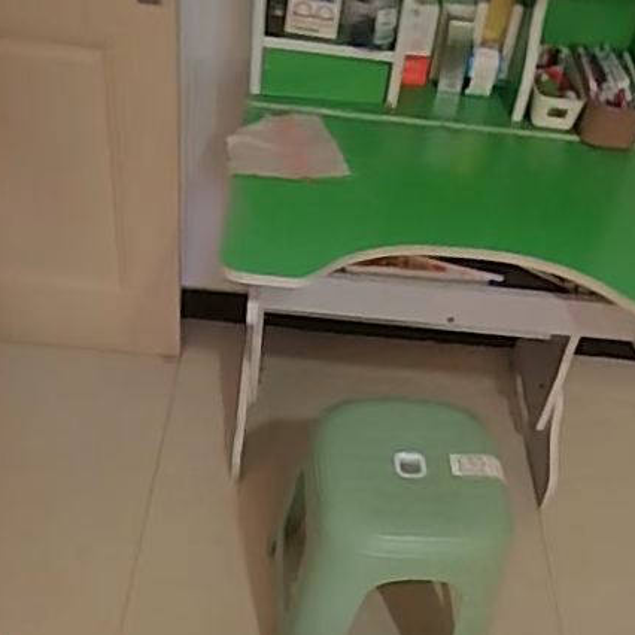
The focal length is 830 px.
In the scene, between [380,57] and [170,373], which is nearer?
[380,57]

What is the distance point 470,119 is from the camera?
4.534 feet

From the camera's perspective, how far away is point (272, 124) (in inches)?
52.65

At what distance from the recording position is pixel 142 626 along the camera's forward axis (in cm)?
152.1

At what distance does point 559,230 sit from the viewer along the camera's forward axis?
59.67 inches

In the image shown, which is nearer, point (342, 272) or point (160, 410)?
point (342, 272)

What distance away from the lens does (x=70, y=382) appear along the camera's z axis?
183.7 centimetres

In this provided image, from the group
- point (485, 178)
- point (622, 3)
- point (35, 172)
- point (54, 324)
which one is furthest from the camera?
point (54, 324)

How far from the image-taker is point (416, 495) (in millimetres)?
1154

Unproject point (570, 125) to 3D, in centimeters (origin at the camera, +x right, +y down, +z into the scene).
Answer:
(41.0, -31.1, 134.8)

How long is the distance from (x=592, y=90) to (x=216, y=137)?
2.264ft

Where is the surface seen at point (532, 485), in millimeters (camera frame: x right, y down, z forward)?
(437, 340, 1673)

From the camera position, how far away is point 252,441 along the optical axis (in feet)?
5.587

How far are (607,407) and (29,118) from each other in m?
1.388

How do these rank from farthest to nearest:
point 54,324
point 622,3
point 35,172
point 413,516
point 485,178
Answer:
1. point 54,324
2. point 35,172
3. point 485,178
4. point 622,3
5. point 413,516

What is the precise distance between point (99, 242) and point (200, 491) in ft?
1.844

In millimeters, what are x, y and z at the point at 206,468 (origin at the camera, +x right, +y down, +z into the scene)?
(-232, 316, 1721)

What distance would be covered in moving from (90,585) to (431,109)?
3.669 ft

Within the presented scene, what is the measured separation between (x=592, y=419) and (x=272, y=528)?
2.551ft

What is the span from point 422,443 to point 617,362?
99.7cm

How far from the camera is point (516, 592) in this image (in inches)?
59.97

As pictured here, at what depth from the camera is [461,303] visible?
1.243 m

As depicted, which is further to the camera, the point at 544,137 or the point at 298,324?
the point at 298,324
